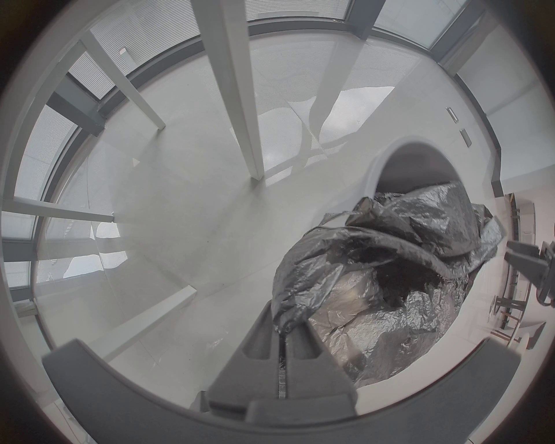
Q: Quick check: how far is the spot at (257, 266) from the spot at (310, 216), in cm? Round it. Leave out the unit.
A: 17
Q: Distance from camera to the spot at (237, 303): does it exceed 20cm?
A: yes
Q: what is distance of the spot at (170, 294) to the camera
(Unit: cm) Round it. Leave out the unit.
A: 32
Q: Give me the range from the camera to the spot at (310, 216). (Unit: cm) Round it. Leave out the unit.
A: 35
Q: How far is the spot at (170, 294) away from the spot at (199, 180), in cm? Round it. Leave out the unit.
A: 31
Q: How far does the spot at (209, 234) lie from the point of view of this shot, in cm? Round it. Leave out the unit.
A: 34
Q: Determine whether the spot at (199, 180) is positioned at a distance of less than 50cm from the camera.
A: yes
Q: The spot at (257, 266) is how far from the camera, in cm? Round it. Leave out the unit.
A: 34
